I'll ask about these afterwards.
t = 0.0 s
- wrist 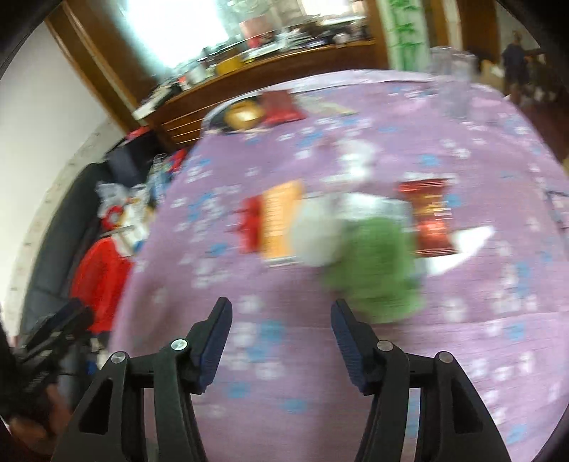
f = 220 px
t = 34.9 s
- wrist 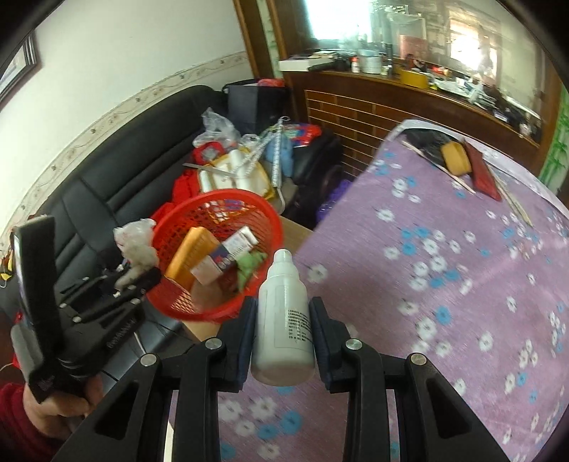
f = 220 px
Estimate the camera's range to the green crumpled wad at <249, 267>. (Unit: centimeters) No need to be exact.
Roughly 33 centimeters.
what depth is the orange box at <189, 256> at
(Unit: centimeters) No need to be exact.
32 centimeters, roughly.
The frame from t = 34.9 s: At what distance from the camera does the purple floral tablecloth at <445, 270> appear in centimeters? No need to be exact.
That's 22 centimeters.
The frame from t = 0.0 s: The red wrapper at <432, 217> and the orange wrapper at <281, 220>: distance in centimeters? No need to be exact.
Around 16 centimeters, point to point.
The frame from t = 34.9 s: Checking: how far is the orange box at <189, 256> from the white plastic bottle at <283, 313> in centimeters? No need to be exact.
Just about 27 centimeters.
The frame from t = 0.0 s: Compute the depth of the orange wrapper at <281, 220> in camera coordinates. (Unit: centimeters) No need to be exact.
Roughly 24 centimeters.
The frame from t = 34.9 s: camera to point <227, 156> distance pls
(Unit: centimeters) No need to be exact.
Roughly 85 centimeters.
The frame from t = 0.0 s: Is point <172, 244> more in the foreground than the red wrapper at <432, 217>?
no
